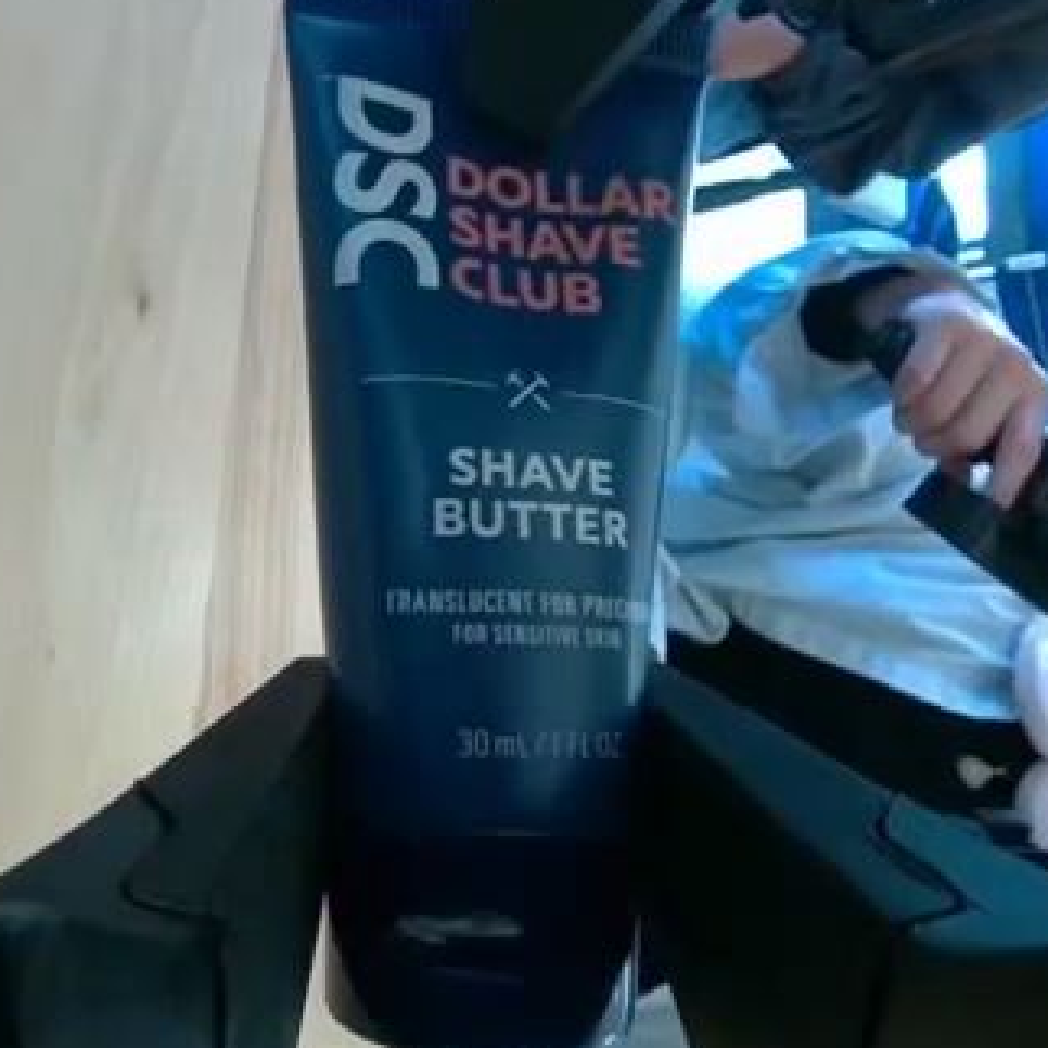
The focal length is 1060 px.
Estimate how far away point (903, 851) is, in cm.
6.7
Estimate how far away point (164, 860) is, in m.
0.06
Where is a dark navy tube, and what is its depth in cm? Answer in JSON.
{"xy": [486, 239], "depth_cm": 9.3}
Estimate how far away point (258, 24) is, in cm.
26.0
